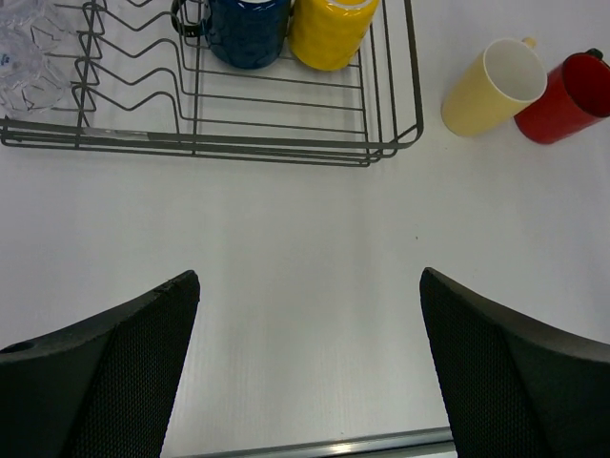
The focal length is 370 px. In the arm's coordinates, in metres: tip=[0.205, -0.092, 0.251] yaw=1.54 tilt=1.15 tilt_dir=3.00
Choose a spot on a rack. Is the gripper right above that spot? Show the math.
Rack: pixel (238, 153)
Spot straight below the gripper: (253, 309)
Gap right in the picture ≈ -0.024 m
Gap up in the picture ≈ 0.157 m
Picture right, in the arm's axes = (cos(yaw), sin(yaw)) = (cos(1.54), sin(1.54)) = (0.031, 1.000)
Picture up, in the arm's axes = (-sin(yaw), cos(yaw)) = (-1.000, 0.031)
Move = gap right × picture right + gap up × picture up = -0.024 × (0.031, 1.000) + 0.157 × (-1.000, 0.031) = (-0.158, -0.019) m
Target = tip + move = (0.205, -0.092) + (-0.158, -0.019) = (0.047, -0.111) m
Length of the move = √((-0.158)² + (-0.019)²) = 0.159 m
Lined up (within 0.02 m)? 0.159 ≥ 0.02, so no
